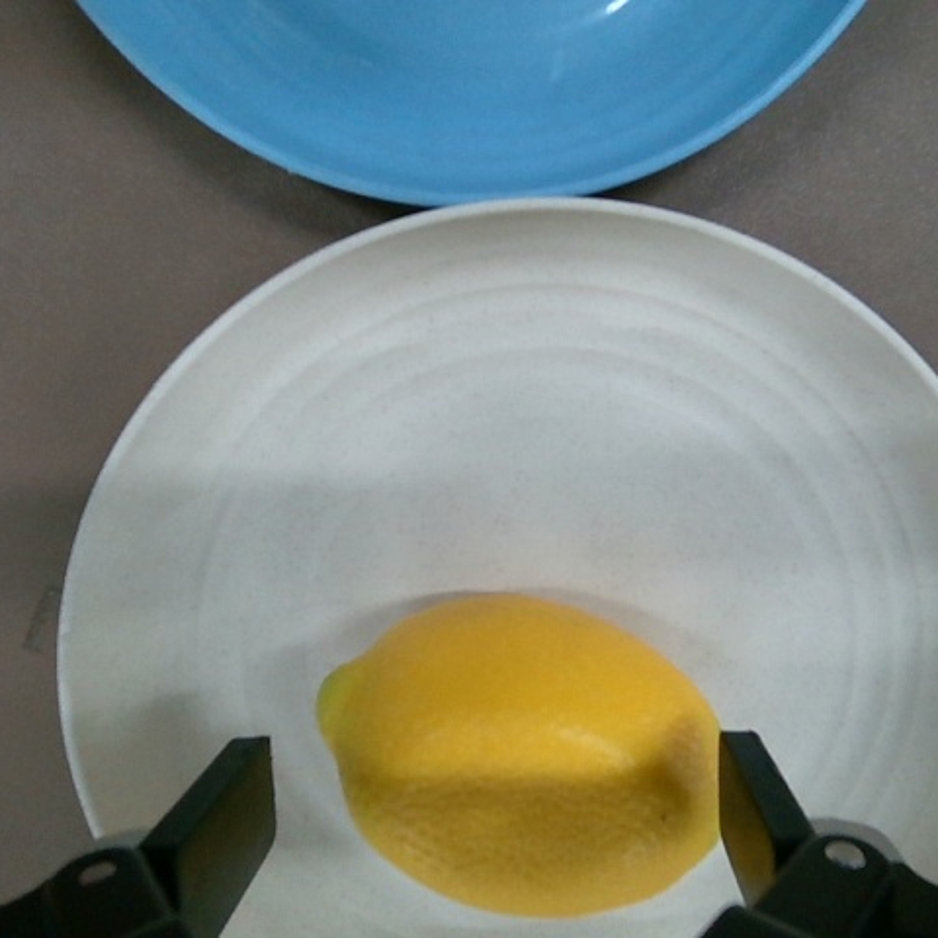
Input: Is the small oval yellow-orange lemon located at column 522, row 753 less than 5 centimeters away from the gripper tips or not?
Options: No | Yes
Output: Yes
